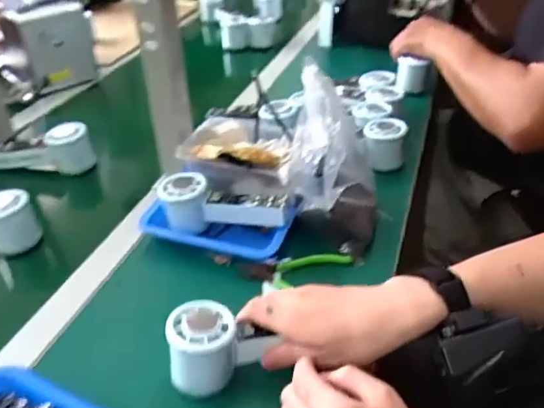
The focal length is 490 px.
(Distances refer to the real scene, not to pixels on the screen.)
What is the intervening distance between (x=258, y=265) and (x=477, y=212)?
19.69 inches

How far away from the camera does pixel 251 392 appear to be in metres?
0.429

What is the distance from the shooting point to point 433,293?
41.7cm

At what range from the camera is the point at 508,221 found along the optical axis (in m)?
0.845

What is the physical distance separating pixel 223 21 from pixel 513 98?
2.352 ft

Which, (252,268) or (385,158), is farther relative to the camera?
(385,158)

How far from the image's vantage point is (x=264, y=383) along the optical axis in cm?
42.8

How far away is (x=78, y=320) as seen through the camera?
51.1cm

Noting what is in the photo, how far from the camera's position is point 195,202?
0.565 m

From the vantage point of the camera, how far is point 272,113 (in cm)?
73.9

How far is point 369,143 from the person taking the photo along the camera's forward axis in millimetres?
695

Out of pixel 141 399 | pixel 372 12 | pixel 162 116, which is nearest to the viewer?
pixel 141 399

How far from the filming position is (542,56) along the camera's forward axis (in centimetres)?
67.1

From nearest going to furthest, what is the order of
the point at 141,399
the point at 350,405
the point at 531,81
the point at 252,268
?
the point at 350,405
the point at 141,399
the point at 252,268
the point at 531,81

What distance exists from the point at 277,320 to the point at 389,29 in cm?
101.6

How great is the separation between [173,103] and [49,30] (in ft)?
1.176

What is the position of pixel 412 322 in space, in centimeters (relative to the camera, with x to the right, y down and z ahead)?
(11.6, 9.8, 40.9)

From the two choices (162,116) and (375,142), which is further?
(162,116)

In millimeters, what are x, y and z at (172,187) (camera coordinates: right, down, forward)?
(-115, -19, 565)

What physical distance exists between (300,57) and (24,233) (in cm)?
76.8

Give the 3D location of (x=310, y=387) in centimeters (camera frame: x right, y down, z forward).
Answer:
(2.8, 13.5, 35.9)

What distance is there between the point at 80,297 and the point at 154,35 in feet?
1.018

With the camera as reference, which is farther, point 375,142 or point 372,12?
point 372,12
